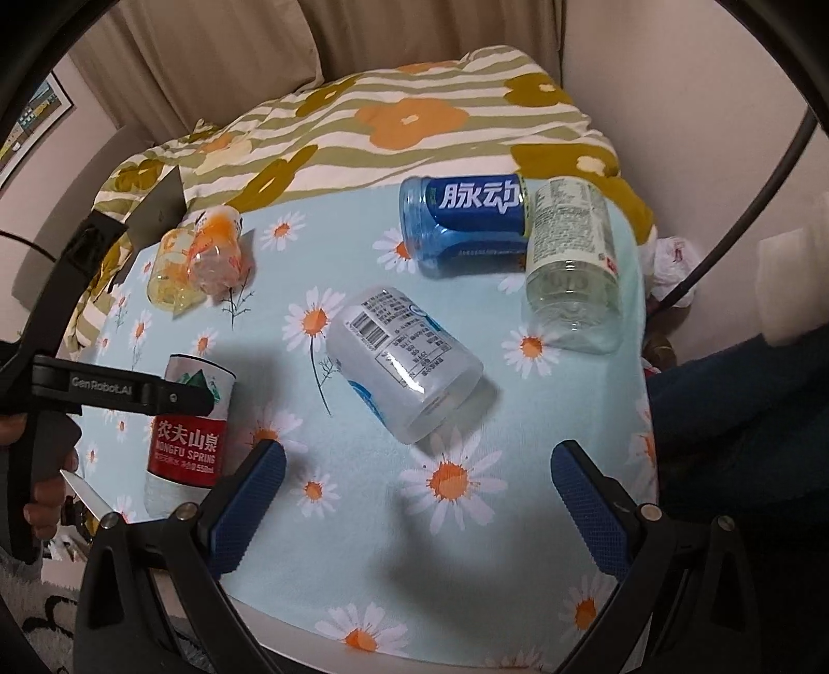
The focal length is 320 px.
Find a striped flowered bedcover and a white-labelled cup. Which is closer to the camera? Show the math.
Striped flowered bedcover: pixel (415, 120), depth ~ 65.0 cm
White-labelled cup: pixel (404, 363), depth ~ 15.0 cm
Comparison: 15.0 < 65.0
Closer: white-labelled cup
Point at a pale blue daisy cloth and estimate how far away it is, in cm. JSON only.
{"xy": [467, 571], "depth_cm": 15.5}
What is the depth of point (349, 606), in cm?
15.4
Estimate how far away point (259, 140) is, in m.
0.811
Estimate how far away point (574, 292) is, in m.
0.161
